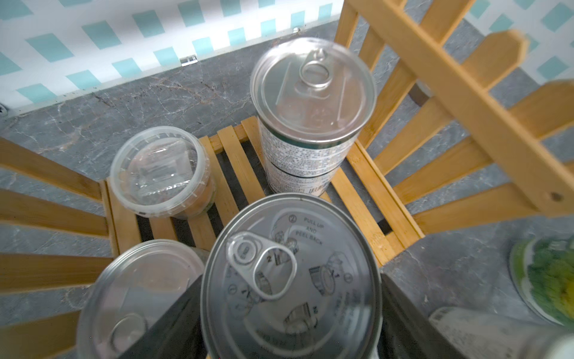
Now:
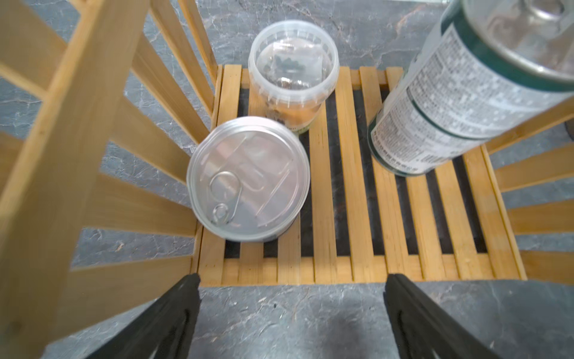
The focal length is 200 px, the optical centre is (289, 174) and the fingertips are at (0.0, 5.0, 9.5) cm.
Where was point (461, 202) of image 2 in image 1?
[359, 199]
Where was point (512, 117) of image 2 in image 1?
[335, 158]
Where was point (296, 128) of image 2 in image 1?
[200, 209]
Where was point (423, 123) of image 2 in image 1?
[287, 175]
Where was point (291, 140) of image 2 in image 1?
[180, 249]
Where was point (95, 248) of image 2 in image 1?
out of view
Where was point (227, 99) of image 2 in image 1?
[120, 213]
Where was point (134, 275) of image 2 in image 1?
out of view
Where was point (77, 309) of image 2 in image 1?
out of view
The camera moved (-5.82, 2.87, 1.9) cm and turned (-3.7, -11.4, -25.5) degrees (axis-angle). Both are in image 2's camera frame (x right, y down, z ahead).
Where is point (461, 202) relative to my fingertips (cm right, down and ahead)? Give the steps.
Same point in image 1: (359, 199)
Lens distortion: small
Without the rotation = (359, 199) rotated by (3.7, 11.4, 25.5) degrees = (388, 227)
Shift in x = 388 − 461 = -73 px
Pixels from centre = 388 − 289 = 99 px
Depth = (focal length × move right − pixels from centre × move ahead) / shift = (200 × (-5.82) − 99 × 1.9) / (-73) = (-1164 − 188.1) / (-73) = -1352.1 / (-73) = 18.5 cm
Right of the camera = (x − centre x) × depth / focal length = (461 − 289) × 18.5 / 200 = 15.9 cm
Down from the camera = (y − centre y) × depth / focal length = (202 − 174) × 18.5 / 200 = 2.6 cm
From the fingertips = (right, down, depth) − fingertips = (15.9, 2.6, 18.5) − (0.0, 5.0, 9.5) = (15.9, -2.4, 9.0) cm
Between the fingers? no
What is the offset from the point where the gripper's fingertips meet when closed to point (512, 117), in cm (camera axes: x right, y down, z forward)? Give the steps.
Same point in image 1: (335, 158)
Lens distortion: small
Without the rotation = (335, 158) rotated by (3.7, 11.4, 25.5) degrees = (384, 176)
Shift in x = 384 − 512 = -128 px
Pixels from centre = 384 − 289 = 95 px
Depth = (focal length × move right − pixels from centre × move ahead) / shift = (200 × (-5.82) − 95 × 1.9) / (-128) = (-1164 − 180.5) / (-128) = -1344.5 / (-128) = 10.5 cm
Right of the camera ≈ 11.7 cm
Down from the camera ≈ -2.8 cm
From the fingertips = (right, down, depth) − fingertips = (11.7, -2.8, 10.5) − (0.0, 5.0, 9.5) = (11.7, -7.8, 1.0) cm
Between the fingers? no
